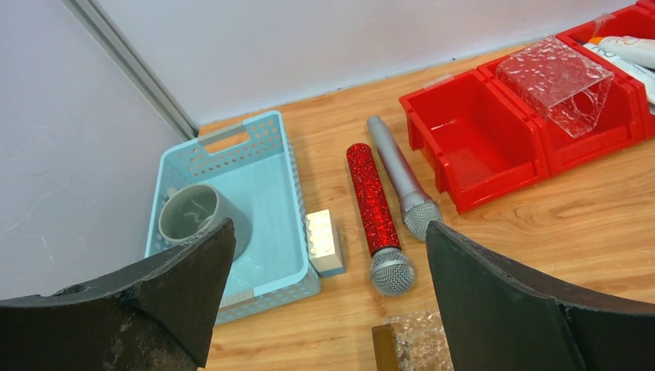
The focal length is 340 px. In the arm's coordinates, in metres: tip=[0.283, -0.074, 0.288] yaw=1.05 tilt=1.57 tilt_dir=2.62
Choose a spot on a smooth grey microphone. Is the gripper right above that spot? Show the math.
Smooth grey microphone: pixel (419, 208)
Spot straight below the gripper: (388, 343)
Gap right in the picture ~ 0.049 m
Gap up in the picture ~ 0.157 m
Picture right, in the arm's axes = (cos(yaw), sin(yaw)) = (cos(1.05), sin(1.05)) = (0.498, 0.867)
Picture up, in the arm's axes = (-sin(yaw), cos(yaw)) = (-0.867, 0.498)
Move = gap right * picture right + gap up * picture up = 0.049 * (0.498, 0.867) + 0.157 * (-0.867, 0.498) = (-0.112, 0.121) m
Goal = tip + move = (0.283, -0.074) + (-0.112, 0.121) = (0.171, 0.047) m
Length of the move = sqrt((-0.112)**2 + 0.121**2) = 0.165 m
Lined up (within 0.02 m)? 0.165 >= 0.02, so no
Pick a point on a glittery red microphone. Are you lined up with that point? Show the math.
Glittery red microphone: pixel (391, 270)
Spot straight below the gripper: (388, 343)
Gap right in the picture ~ 0.007 m
Gap up in the picture ~ 0.082 m
Picture right, in the arm's axes = (cos(yaw), sin(yaw)) = (cos(1.05), sin(1.05)) = (0.498, 0.867)
Picture up, in the arm's axes = (-sin(yaw), cos(yaw)) = (-0.867, 0.498)
Move = gap right * picture right + gap up * picture up = 0.007 * (0.498, 0.867) + 0.082 * (-0.867, 0.498) = (-0.068, 0.047) m
Goal = tip + move = (0.283, -0.074) + (-0.068, 0.047) = (0.215, -0.027) m
Length of the move = sqrt((-0.068)**2 + 0.047**2) = 0.083 m
Lined up (within 0.02 m)? 0.083 >= 0.02, so no
